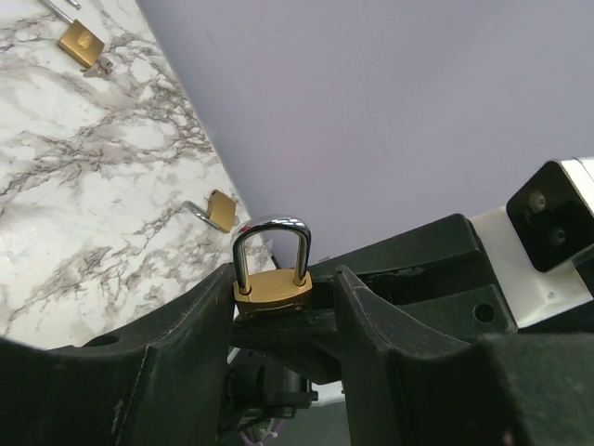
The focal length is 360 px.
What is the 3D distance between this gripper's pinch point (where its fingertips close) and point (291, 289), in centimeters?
1.1

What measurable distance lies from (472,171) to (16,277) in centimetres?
63.5

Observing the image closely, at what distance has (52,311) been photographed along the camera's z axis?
1.284 ft

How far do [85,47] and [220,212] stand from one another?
0.310 meters

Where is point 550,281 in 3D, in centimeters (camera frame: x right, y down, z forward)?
(11.6, 2.5, 16.6)

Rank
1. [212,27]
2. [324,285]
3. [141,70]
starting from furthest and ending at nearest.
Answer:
1. [212,27]
2. [141,70]
3. [324,285]

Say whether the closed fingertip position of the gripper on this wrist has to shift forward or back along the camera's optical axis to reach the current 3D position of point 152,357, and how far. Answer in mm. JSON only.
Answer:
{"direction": "back", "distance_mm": 82}

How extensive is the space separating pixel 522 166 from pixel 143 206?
0.582 m

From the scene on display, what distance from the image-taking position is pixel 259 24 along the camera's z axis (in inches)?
24.41

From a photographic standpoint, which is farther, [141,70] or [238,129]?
[238,129]

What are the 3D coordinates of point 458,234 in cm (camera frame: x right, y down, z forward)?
(7.6, 0.3, 17.3)

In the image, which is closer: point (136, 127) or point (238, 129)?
point (136, 127)

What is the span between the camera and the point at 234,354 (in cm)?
60.2

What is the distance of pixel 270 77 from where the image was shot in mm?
651

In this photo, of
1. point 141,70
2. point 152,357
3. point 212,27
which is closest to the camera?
point 152,357

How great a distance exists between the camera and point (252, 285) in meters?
0.139

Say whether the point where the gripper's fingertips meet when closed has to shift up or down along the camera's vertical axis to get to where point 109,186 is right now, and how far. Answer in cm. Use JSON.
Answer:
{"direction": "up", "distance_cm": 7.5}

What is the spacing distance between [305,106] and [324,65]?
75 millimetres

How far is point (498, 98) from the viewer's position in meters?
0.537

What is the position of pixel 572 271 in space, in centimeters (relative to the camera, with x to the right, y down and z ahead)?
(12.3, 2.0, 16.2)

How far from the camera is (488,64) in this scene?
0.524 m

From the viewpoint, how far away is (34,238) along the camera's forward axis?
397mm

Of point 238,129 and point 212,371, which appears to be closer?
point 212,371

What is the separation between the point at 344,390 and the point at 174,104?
63.9cm

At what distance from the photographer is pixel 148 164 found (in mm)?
560

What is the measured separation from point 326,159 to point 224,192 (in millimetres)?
203

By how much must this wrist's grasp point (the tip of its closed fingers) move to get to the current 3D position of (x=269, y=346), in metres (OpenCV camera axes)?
(-0.007, 0.034, 0.014)
